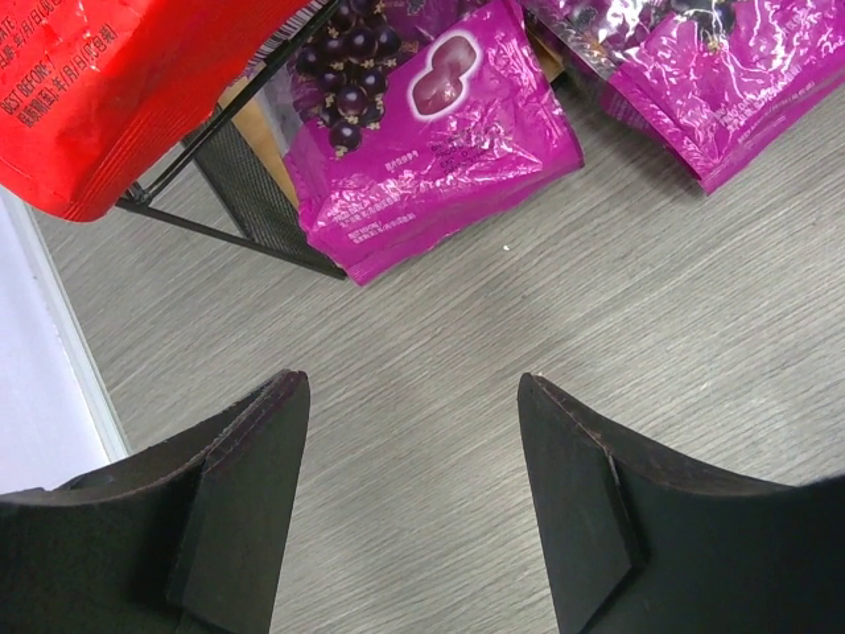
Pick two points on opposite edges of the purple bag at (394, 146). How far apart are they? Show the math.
True size ≈ 12.2 cm
Edge pixels: (296, 189), (545, 81)
Size in pixels = √((545 − 296)² + (189 − 81)²) = 271 px
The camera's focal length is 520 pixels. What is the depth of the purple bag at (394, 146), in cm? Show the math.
Distance = focal length × true size / size in pixels = 520 × 12.2 / 271 = 23.4 cm
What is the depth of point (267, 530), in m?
0.11
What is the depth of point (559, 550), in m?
0.11
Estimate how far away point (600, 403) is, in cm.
27.0
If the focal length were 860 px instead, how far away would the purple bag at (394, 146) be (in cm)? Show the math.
Distance = focal length × true size / size in pixels = 860 × 12.2 / 271 = 38.7 cm
